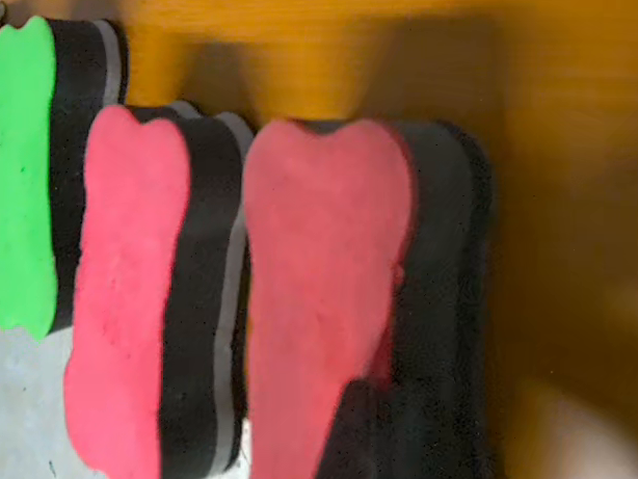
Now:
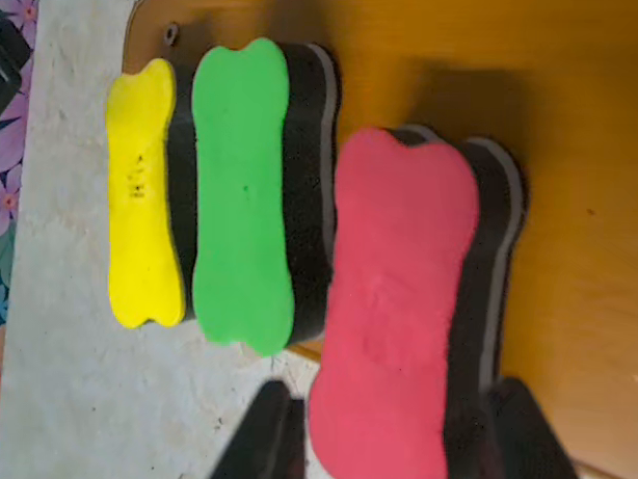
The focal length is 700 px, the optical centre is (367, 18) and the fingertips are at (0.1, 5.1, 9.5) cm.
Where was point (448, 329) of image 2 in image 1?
[164, 310]
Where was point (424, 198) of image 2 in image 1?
[150, 176]
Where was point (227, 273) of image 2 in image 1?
[8, 257]
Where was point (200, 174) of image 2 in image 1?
out of view
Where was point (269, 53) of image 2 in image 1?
[41, 31]
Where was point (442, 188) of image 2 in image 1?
[163, 165]
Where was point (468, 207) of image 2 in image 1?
[182, 184]
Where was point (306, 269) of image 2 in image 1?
[72, 251]
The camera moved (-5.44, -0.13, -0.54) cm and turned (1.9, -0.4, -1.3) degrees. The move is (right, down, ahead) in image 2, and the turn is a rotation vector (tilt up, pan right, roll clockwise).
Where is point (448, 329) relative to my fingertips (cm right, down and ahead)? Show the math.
Match in image 1: (164, 310)
Lens distortion: small
Corrected for the turn = (164, 310) rotated by (-1.9, 0.4, 1.3) degrees = (159, 332)
Parallax in x = 159 - 448 = -289 px
Pixels from centre = 159 - 367 = -208 px
Depth = (focal length × move right - pixels from centre × move ahead) / parallax = (700 × (-5.44) - (-208) × (-0.54)) / (-289) = (-3808 - 112.32) / (-289) = -3920.32 / (-289) = 13.6 cm
Right of the camera ≈ 1.6 cm
Down from the camera ≈ 5.7 cm
From the fingertips = (right, down, depth) - fingertips = (1.6, 5.7, 13.6) - (0.1, 5.1, 9.5) = (1.5, 0.6, 4.1) cm
Would closing now pinch that exact spot? no
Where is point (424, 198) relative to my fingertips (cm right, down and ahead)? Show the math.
Match in image 1: (150, 176)
Lens distortion: small
Corrected for the turn = (150, 176) rotated by (-1.9, 0.4, 1.3) degrees = (150, 195)
Parallax in x = 150 - 424 = -274 px
Pixels from centre = 150 - 367 = -217 px
Depth = (focal length × move right - pixels from centre × move ahead) / parallax = (700 × (-5.44) - (-217) × (-0.54)) / (-274) = (-3808 - 117.18) / (-274) = -3925.18 / (-274) = 14.3 cm
Right of the camera ≈ 1.2 cm
Down from the camera ≈ 3.4 cm
From the fingertips = (right, down, depth) - fingertips = (1.2, 3.4, 14.3) - (0.1, 5.1, 9.5) = (1.1, -1.7, 4.8) cm
Would closing now pinch that exact spot? no
